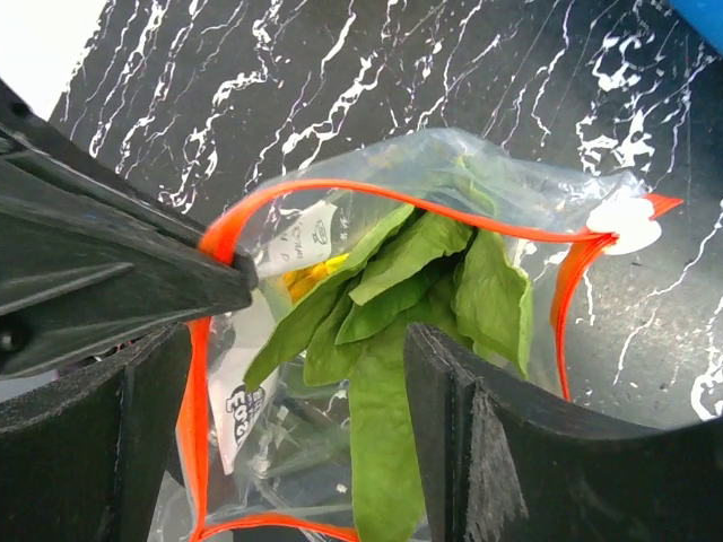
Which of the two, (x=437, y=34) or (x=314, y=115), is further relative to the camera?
(x=314, y=115)

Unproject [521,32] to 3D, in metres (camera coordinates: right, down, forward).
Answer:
(0.121, -0.182, 0.383)

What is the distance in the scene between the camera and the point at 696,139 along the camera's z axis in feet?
1.079

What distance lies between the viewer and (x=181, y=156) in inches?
19.25

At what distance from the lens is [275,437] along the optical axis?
0.399 meters

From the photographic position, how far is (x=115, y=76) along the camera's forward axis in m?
0.549

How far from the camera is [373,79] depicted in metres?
0.423

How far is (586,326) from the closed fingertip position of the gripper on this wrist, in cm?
24.9

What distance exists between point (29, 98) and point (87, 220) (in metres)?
0.618

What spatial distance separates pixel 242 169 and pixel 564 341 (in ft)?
1.018

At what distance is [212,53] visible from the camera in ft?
1.632

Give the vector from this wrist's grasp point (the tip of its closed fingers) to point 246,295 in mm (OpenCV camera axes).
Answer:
(-15, -11, 1)

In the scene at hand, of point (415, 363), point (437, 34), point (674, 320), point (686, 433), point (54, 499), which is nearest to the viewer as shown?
point (686, 433)

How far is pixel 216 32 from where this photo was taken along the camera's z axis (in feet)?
1.643

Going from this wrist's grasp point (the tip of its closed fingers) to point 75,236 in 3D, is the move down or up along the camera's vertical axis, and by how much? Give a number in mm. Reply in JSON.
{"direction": "up", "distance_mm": 28}

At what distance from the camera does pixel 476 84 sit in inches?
15.30

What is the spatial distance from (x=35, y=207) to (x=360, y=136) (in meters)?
0.327

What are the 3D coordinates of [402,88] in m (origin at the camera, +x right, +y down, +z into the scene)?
(0.033, -0.151, 0.411)

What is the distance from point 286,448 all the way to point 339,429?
0.051m

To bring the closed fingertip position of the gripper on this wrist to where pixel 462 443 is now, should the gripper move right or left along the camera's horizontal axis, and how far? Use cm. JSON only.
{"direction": "right", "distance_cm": 3.6}

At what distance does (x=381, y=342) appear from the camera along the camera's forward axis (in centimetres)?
23.1

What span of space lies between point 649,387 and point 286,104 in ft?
1.189

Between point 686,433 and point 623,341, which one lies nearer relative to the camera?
point 686,433

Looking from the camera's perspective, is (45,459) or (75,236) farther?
(75,236)

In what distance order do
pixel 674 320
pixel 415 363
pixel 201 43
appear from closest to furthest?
pixel 415 363, pixel 674 320, pixel 201 43

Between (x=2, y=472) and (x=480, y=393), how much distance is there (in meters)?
0.072

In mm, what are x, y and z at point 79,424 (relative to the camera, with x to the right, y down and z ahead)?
(-44, 24, 73)
